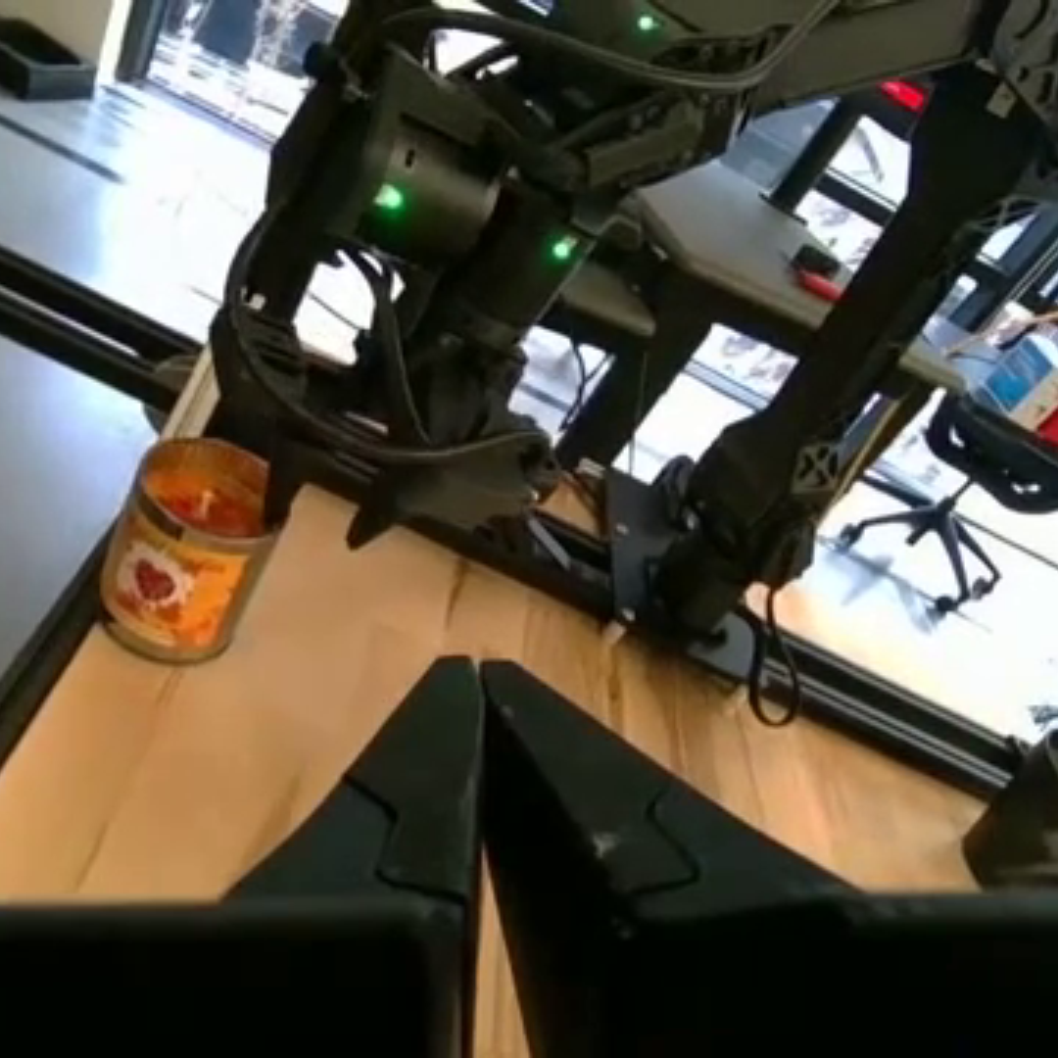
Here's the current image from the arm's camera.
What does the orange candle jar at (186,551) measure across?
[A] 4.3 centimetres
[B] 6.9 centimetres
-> [B] 6.9 centimetres
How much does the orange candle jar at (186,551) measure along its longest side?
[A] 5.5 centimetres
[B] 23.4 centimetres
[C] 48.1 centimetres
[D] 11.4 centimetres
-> [D] 11.4 centimetres
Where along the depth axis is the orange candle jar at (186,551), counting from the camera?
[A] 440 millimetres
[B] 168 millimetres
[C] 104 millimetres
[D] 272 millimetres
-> [A] 440 millimetres
